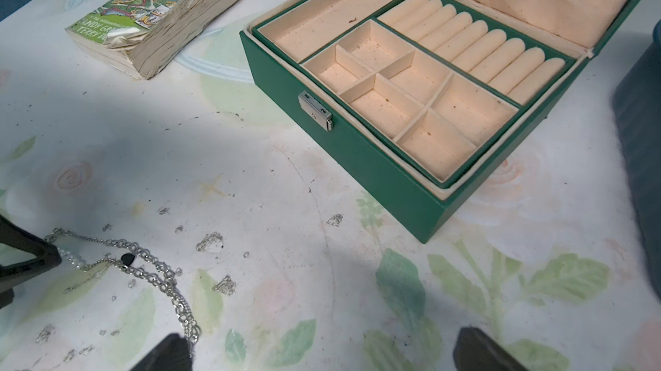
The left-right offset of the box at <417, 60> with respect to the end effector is 85 millimeters right.
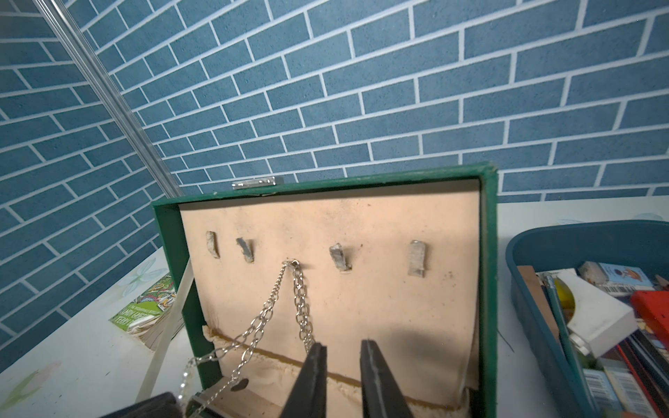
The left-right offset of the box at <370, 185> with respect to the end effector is 16 millimeters right.
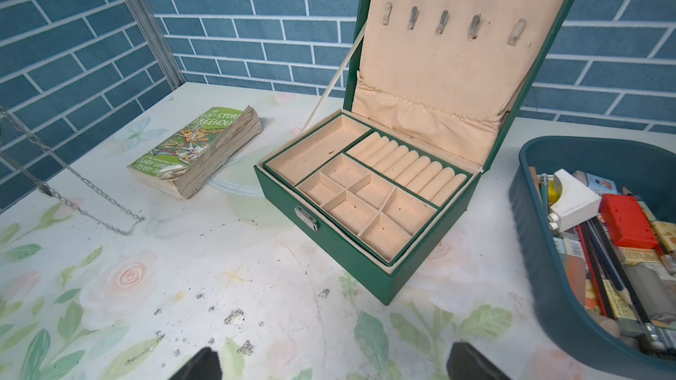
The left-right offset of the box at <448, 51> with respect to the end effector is 144 millimeters right.
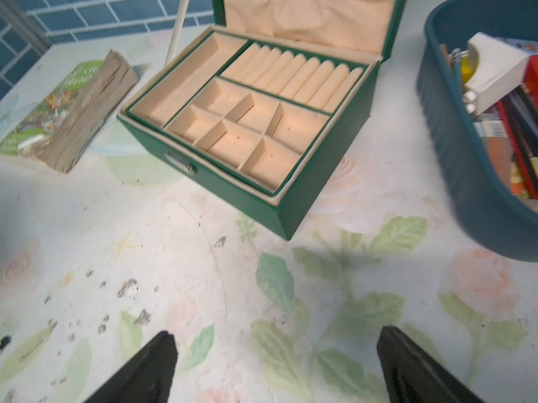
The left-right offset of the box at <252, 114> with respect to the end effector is 23 millimeters left.
